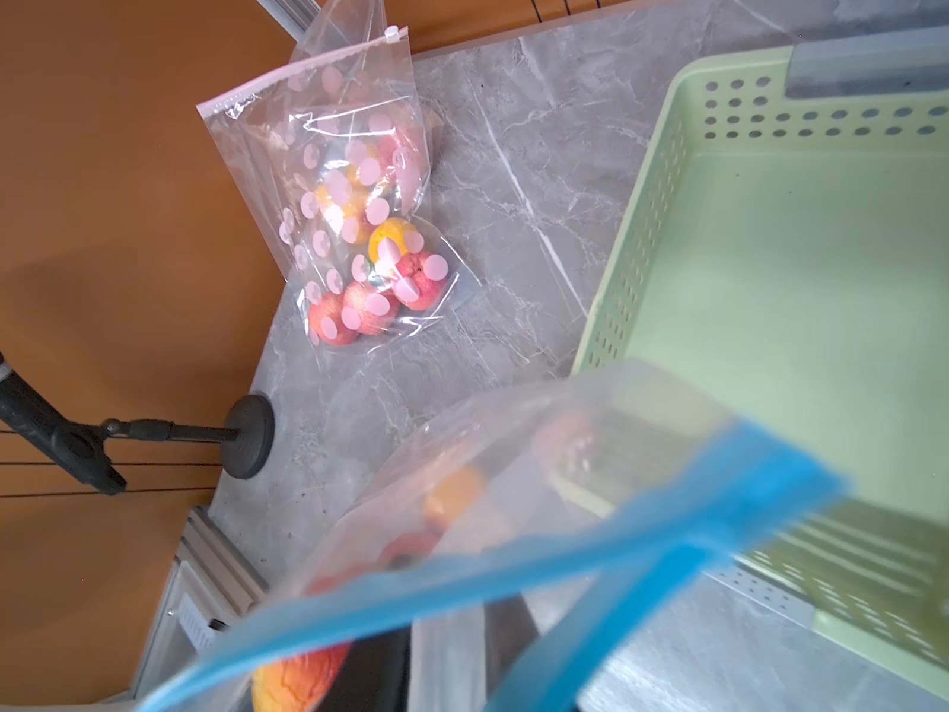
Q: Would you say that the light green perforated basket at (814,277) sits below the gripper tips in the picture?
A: no
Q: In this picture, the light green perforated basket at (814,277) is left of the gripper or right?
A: right
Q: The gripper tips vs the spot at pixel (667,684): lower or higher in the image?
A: higher
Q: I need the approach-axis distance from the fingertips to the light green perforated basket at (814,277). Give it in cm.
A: 21.0
